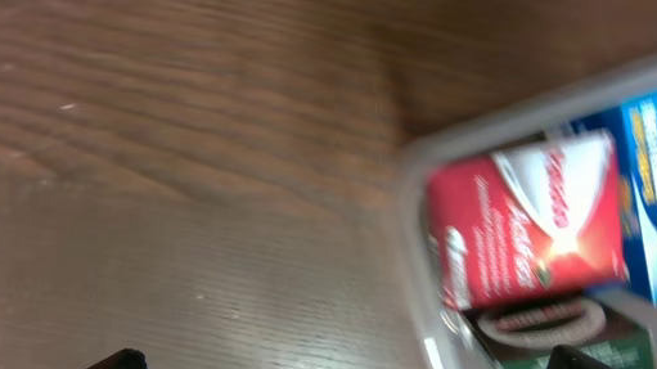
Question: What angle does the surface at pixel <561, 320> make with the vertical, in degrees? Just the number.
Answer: 8

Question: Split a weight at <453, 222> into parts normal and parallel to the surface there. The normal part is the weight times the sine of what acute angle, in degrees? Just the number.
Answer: 82

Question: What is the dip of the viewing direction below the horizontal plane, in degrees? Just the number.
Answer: 87

